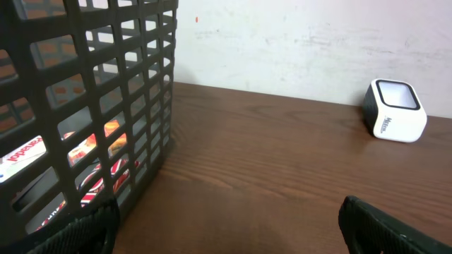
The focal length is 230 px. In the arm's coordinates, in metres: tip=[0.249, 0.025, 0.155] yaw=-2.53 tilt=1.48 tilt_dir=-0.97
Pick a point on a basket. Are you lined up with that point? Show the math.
Basket: at (102, 150)
Where the gripper would land if lowered vertically: below the image
Gap right in the image ≈ -0.095 m
Gap up in the image ≈ 0.080 m
Image right, in the arm's axes = (cos(yaw), sin(yaw)) = (cos(-2.53), sin(-2.53)) = (-0.819, -0.574)
Image up, in the arm's axes = (-sin(yaw), cos(yaw)) = (0.574, -0.819)
Move = gap right * image right + gap up * image up = -0.095 * (-0.819, -0.574) + 0.080 * (0.574, -0.819) = (0.124, -0.011) m
Goal = tip + move = (0.249, 0.025) + (0.124, -0.011) = (0.373, 0.014) m
Distance to move = sqrt(0.124^2 + (-0.011)^2) = 0.124 m
Lined up (within 0.02 m)? 0.124 >= 0.02, so no
